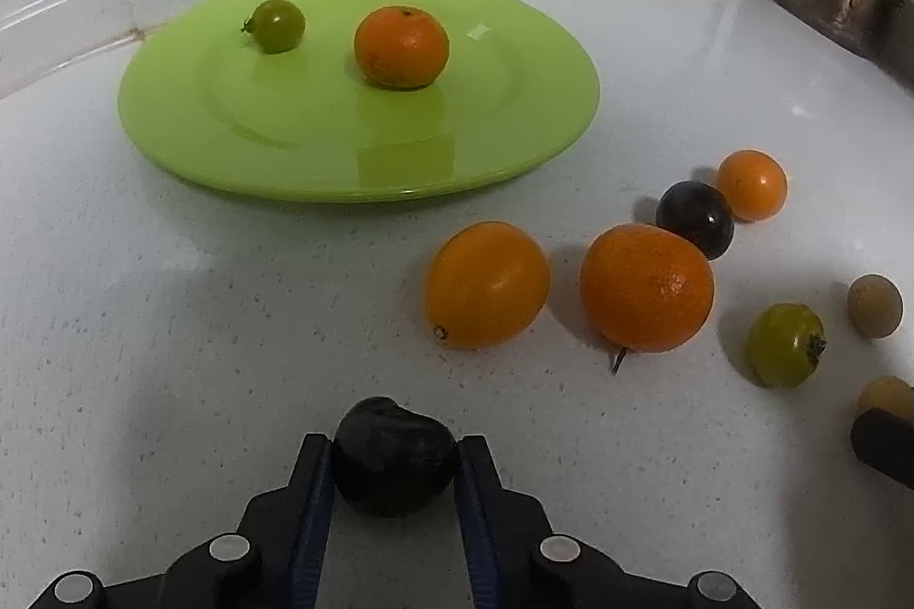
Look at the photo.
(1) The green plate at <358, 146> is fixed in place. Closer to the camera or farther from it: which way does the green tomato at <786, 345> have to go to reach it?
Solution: farther
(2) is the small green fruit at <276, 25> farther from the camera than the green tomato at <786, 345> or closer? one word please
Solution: farther
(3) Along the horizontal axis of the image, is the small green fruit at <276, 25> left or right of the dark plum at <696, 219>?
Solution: left
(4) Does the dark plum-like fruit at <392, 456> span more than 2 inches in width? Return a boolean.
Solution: false
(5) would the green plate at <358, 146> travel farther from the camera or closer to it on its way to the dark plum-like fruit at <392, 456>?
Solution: closer
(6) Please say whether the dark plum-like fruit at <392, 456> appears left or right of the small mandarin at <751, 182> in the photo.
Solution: left
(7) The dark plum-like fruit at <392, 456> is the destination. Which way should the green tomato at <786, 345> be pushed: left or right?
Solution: left
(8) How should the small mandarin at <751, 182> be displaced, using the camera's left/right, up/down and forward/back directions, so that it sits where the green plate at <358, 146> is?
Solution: left 6.1 inches, then up 0.4 inches, then forward 0.7 inches
